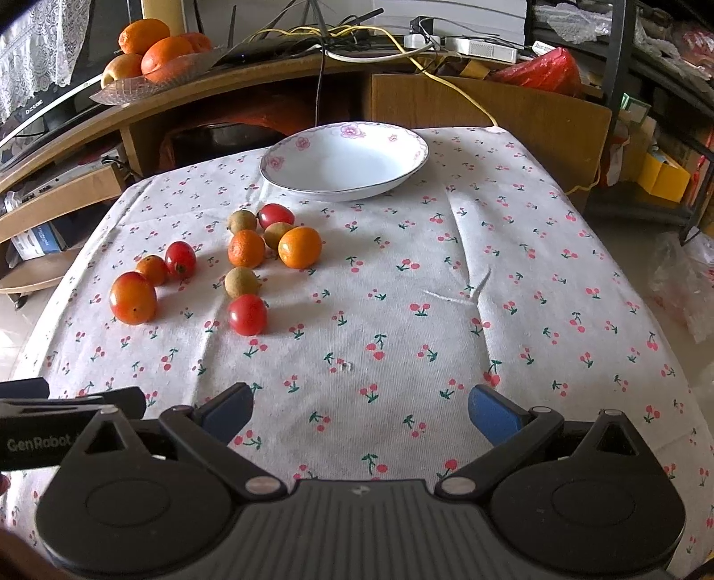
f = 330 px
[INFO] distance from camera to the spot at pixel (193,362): 21.8 centimeters
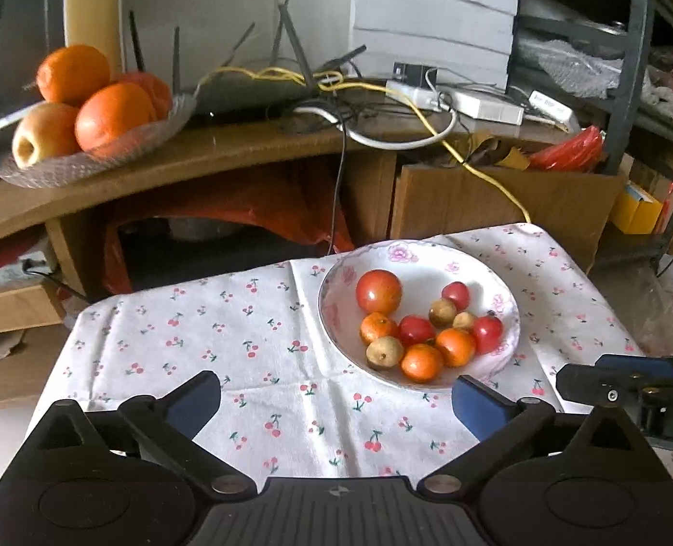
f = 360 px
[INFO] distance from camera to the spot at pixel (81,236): 35.9 centimeters
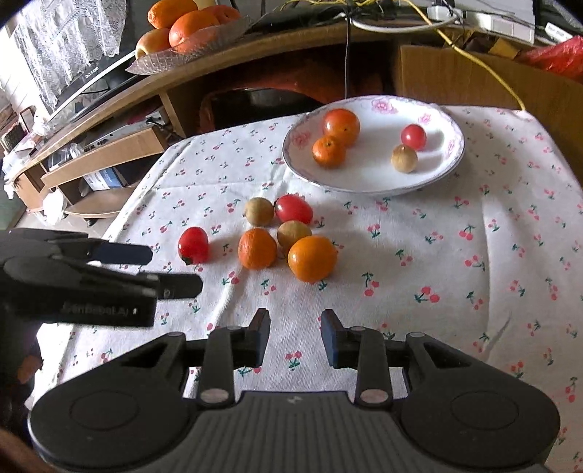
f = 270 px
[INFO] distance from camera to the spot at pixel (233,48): 32.6 centimeters
